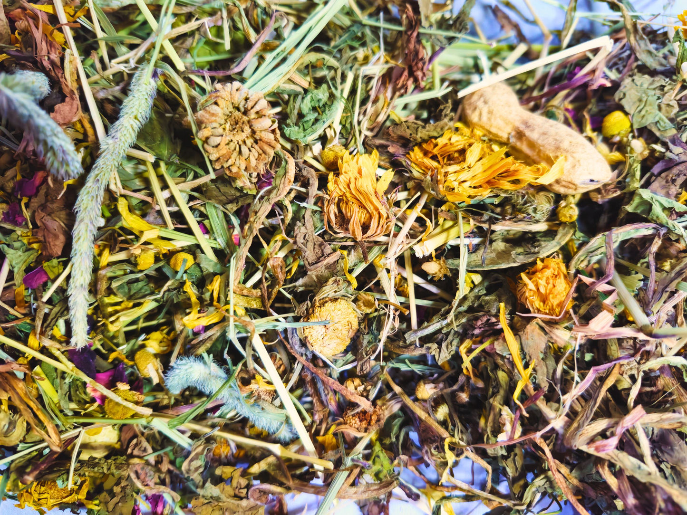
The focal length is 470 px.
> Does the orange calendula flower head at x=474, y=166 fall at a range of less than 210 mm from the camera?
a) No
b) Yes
b
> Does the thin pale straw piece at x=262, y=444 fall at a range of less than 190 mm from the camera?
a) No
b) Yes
b
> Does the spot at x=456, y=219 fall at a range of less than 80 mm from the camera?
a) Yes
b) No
b
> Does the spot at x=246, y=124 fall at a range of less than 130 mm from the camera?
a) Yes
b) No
a
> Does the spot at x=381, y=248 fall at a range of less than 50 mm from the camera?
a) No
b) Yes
a
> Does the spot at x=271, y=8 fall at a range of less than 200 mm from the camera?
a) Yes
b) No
a
